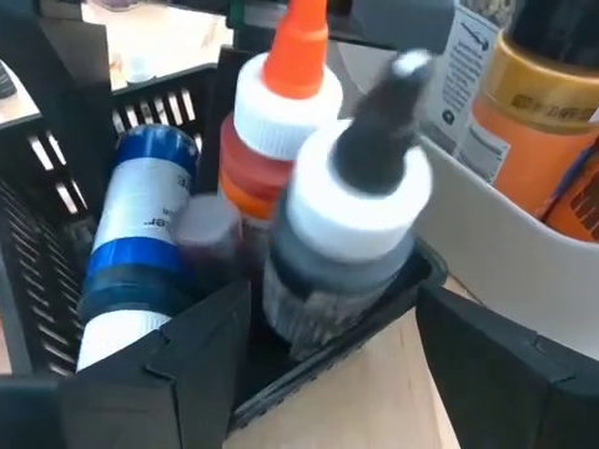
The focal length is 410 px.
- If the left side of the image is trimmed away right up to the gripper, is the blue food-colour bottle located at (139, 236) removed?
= yes
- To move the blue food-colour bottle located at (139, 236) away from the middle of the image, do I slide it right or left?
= left
